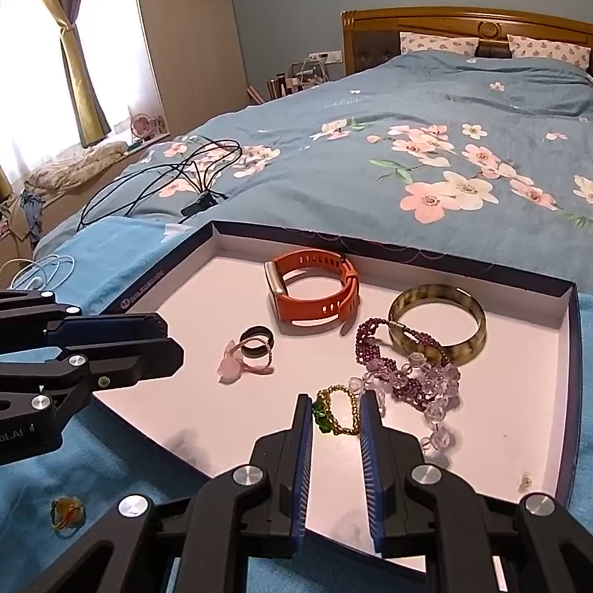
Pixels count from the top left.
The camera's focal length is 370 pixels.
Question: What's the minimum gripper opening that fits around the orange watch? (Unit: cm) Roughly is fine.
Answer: 6

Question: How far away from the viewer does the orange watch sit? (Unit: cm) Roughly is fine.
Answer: 23

